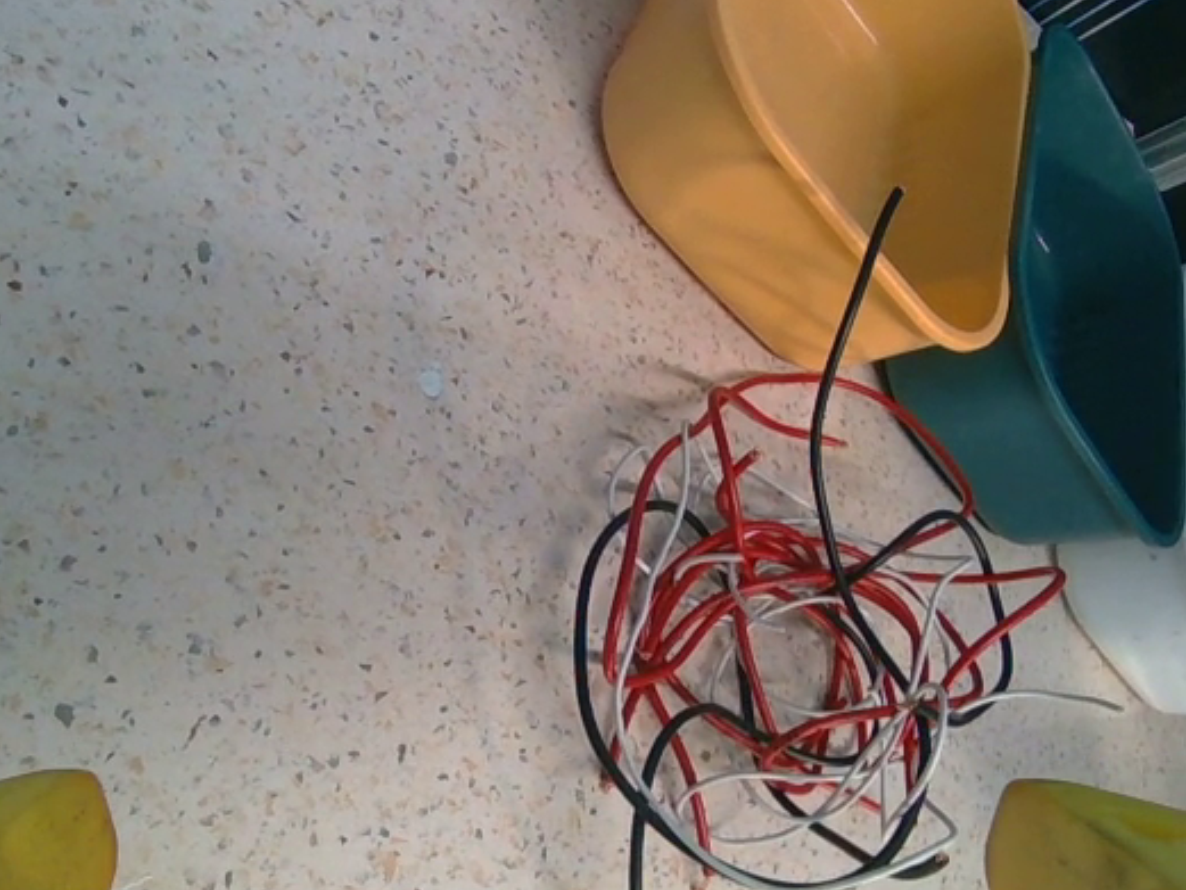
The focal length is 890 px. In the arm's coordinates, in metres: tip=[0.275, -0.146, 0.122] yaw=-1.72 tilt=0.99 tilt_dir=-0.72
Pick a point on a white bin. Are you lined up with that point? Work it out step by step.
White bin: at (1175, 615)
Spot straight below the gripper: (194, 801)
Error right in the picture ~ 0.414 m
Error up in the picture ~ 0.077 m
Picture right, in the arm's axes = (cos(yaw), sin(yaw)) = (cos(-1.72), sin(-1.72)) = (-0.149, -0.989)
Picture up, in the arm's axes = (-sin(yaw), cos(yaw)) = (0.989, -0.149)
Move = error right * picture right + error up * picture up = 0.414 * (-0.149, -0.989) + 0.077 * (0.989, -0.149) = (0.014, -0.421) m
Goal = tip + move = (0.275, -0.146) + (0.014, -0.421) = (0.289, -0.567) m
Distance to move = sqrt(0.014**2 + (-0.421)**2) = 0.421 m
Lined up (within 0.02 m)? 0.421 >= 0.02, so no
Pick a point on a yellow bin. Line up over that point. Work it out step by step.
Yellow bin: at (786, 89)
Spot straight below the gripper: (194, 801)
Error right in the picture ~ 0.211 m
Error up in the picture ~ 0.287 m
Picture right, in the arm's axes = (cos(yaw), sin(yaw)) = (cos(-1.72), sin(-1.72)) = (-0.149, -0.989)
Picture up, in the arm's axes = (-sin(yaw), cos(yaw)) = (0.989, -0.149)
Move = error right * picture right + error up * picture up = 0.211 * (-0.149, -0.989) + 0.287 * (0.989, -0.149) = (0.252, -0.251) m
Goal = tip + move = (0.275, -0.146) + (0.252, -0.251) = (0.527, -0.397) m
Distance to move = sqrt(0.252**2 + (-0.251)**2) = 0.356 m
Lined up before moving (within 0.02 m)? 0.356 >= 0.02, so no
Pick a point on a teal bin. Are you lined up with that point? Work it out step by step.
Teal bin: at (1064, 419)
Spot straight below the gripper: (194, 801)
Error right in the picture ~ 0.271 m
Error up in the picture ~ 0.130 m
Picture right, in the arm's axes = (cos(yaw), sin(yaw)) = (cos(-1.72), sin(-1.72)) = (-0.149, -0.989)
Picture up, in the arm's axes = (-sin(yaw), cos(yaw)) = (0.989, -0.149)
Move = error right * picture right + error up * picture up = 0.271 * (-0.149, -0.989) + 0.130 * (0.989, -0.149) = (0.088, -0.287) m
Goal = tip + move = (0.275, -0.146) + (0.088, -0.287) = (0.363, -0.433) m
Distance to move = sqrt(0.088**2 + (-0.287)**2) = 0.300 m
Lined up (within 0.02 m)? 0.300 >= 0.02, so no
